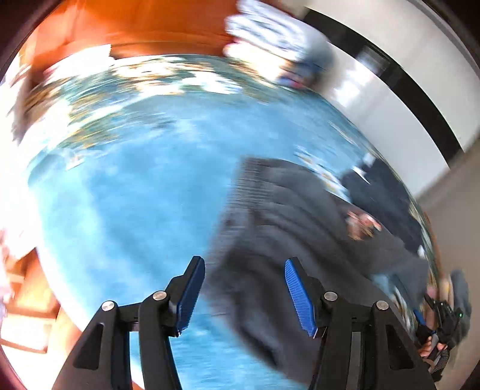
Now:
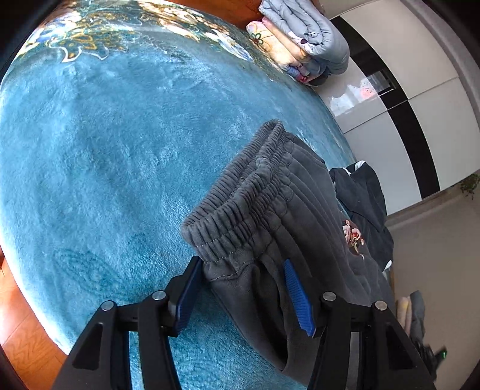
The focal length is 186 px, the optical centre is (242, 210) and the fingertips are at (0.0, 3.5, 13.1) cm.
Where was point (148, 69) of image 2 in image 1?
[143, 151]
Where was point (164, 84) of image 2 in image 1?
[160, 162]
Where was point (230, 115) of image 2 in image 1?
[224, 168]
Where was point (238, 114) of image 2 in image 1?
[231, 162]
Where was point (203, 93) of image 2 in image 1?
[195, 156]
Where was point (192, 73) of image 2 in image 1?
[183, 138]
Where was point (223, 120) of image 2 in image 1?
[218, 176]
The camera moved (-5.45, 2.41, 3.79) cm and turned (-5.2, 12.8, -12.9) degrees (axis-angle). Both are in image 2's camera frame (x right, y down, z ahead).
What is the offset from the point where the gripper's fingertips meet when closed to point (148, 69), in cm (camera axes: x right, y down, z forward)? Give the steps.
Match in image 1: (143, 151)
Lens distortion: too large to triangulate
Depth ≈ 14.6 cm
Right of the camera ≈ -10.8 cm
Down from the camera ≈ -16.3 cm
From the fingertips = (right, down, depth) − fingertips = (-10.8, -16.3, 14.6) − (0.0, 3.5, 13.1) = (-10.8, -19.8, 1.5) cm
Between the fingers? no
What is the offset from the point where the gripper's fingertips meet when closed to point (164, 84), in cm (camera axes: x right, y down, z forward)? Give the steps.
Match in image 1: (160, 162)
Lens distortion: too large to triangulate
Depth ≈ 15.6 cm
Right of the camera ≈ -8.6 cm
Down from the camera ≈ -13.9 cm
From the fingertips = (right, down, depth) − fingertips = (-8.6, -13.9, 15.6) − (0.0, 3.5, 13.1) = (-8.6, -17.4, 2.5) cm
Between the fingers? no
